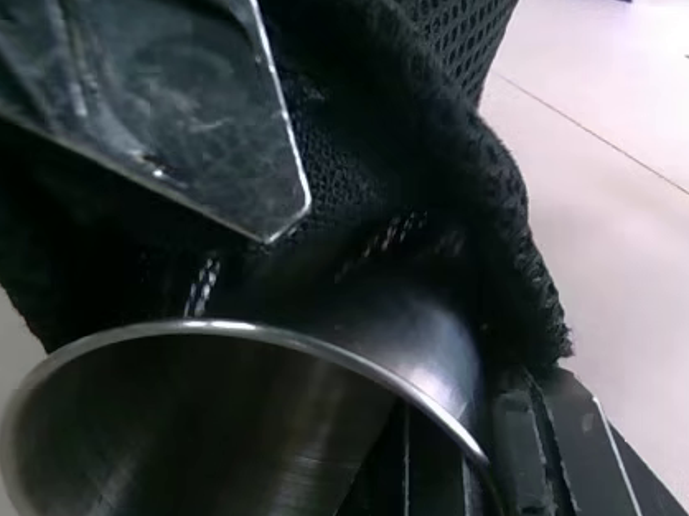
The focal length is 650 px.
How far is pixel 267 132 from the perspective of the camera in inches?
2.38

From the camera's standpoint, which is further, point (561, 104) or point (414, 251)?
point (561, 104)

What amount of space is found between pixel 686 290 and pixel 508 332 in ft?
0.575

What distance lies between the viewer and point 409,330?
7.2cm

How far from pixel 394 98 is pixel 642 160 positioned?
268 millimetres

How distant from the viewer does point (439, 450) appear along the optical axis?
0.065 metres

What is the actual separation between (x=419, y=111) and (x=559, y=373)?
0.036 m

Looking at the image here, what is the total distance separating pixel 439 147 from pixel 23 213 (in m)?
0.047

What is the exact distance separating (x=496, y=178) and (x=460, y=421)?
0.028 m

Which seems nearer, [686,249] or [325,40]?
[325,40]

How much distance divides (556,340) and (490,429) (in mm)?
18

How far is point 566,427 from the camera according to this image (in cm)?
6.7

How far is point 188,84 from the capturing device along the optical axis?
0.190 feet

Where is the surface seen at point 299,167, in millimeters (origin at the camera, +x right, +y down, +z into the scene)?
(-4, -8, 63)

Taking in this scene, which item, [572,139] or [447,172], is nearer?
[447,172]

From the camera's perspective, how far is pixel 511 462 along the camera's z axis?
0.064 m

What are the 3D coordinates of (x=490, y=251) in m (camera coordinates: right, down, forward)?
(0.018, -0.001, 0.080)

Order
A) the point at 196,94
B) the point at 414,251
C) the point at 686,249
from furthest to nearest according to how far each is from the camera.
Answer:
the point at 686,249 → the point at 414,251 → the point at 196,94

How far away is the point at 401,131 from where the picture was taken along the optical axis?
7.3 centimetres

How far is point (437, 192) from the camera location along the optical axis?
0.078 metres

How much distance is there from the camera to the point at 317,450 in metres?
0.112

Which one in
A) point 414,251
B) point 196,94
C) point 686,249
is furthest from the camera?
point 686,249

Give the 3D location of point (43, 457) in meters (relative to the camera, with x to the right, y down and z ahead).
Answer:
(-0.035, 0.023, 0.077)
